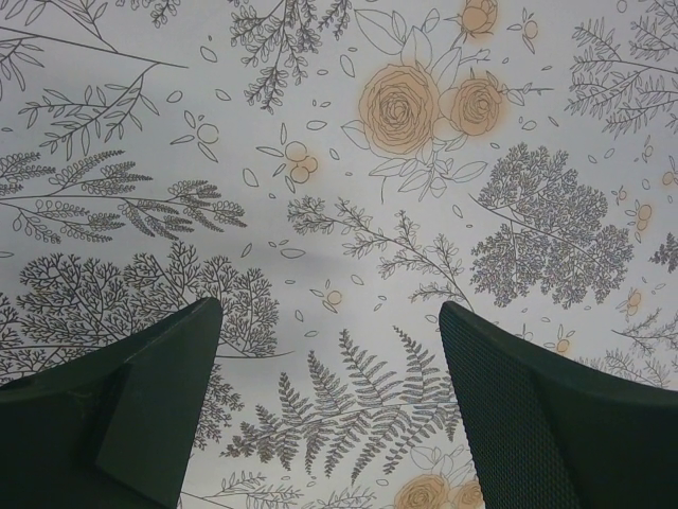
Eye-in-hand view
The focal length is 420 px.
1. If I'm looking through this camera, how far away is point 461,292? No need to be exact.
227 mm
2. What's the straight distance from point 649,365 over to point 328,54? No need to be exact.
311 mm
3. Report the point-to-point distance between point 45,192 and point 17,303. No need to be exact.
47 mm
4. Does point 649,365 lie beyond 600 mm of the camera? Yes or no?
no
